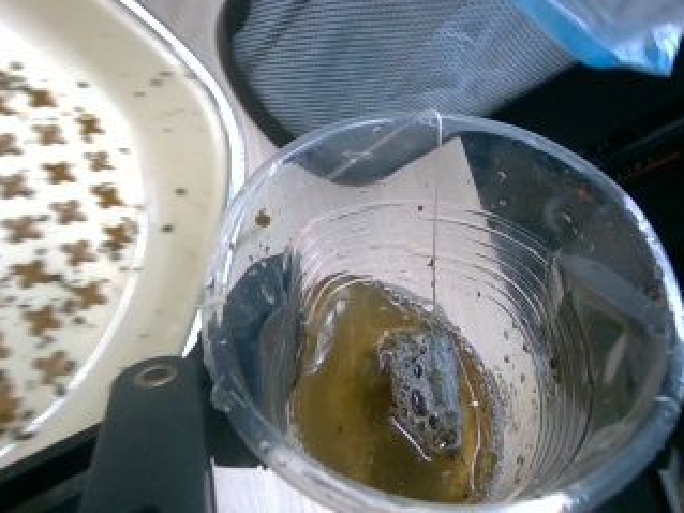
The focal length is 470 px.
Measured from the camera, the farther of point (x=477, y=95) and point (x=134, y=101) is point (x=477, y=95).
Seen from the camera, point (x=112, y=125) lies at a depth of 6 inches.
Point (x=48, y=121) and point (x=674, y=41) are 13 inches apart.
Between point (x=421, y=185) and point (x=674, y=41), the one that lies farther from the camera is point (x=674, y=41).
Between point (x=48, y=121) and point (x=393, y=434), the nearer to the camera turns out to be point (x=393, y=434).
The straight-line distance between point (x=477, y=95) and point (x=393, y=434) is 10 inches.
